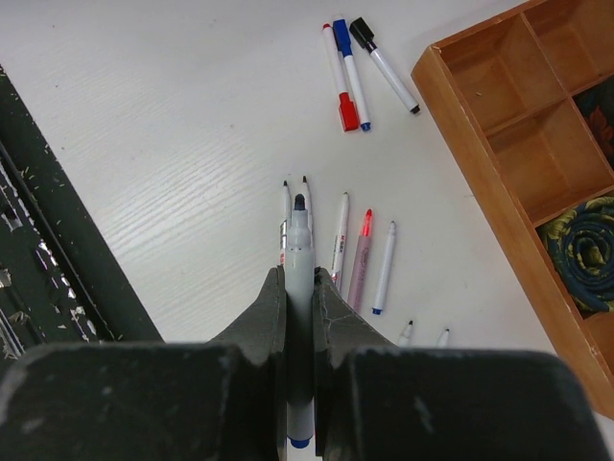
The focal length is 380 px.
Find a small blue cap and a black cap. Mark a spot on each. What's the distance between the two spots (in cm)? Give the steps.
Small blue cap: pixel (343, 42), depth ≈ 34.5 cm
Black cap: pixel (359, 28), depth ≈ 34.7 cm
Difference across the image ≈ 2.0 cm
Depth difference = 34.7 - 34.5 = 0.2 cm
Total distance = sqrt(difference across the image^2 + depth difference^2) = sqrt(2.0^2 + 0.2^2) = 2.0 cm
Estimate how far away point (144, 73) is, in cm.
34.6
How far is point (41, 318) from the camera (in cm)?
31.9
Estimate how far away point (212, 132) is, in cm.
34.3
